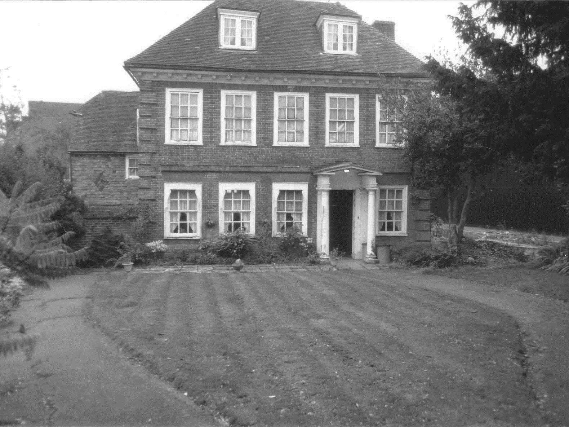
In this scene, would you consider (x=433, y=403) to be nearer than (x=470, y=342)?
Yes

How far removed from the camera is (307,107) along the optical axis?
18158mm

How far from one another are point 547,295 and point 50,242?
32.3ft

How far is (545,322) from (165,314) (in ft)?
22.3

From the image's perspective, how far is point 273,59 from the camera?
18279 millimetres

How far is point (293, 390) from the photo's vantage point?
6097 mm

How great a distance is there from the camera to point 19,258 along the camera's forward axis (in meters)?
4.76

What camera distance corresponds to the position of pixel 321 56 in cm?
1886

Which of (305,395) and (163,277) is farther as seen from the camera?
(163,277)

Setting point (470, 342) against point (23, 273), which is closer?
point (23, 273)

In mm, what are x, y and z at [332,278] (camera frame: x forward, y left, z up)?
(14193, -1299, -1764)

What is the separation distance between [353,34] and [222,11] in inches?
192

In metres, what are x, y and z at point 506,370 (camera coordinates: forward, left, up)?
(6.56, -2.82, -2.00)

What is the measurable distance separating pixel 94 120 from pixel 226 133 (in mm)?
14293

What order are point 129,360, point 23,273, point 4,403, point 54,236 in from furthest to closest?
point 54,236, point 129,360, point 4,403, point 23,273

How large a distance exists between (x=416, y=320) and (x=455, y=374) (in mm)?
2745

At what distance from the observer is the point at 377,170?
18.1 meters

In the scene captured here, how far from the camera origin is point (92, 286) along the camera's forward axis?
43.6ft

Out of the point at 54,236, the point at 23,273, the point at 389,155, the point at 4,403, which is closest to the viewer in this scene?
the point at 23,273

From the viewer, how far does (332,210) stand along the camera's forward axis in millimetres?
19059

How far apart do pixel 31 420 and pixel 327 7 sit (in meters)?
19.6

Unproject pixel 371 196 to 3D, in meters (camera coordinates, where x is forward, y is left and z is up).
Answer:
(17.86, -2.99, 0.60)

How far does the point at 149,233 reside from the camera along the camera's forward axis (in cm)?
1754
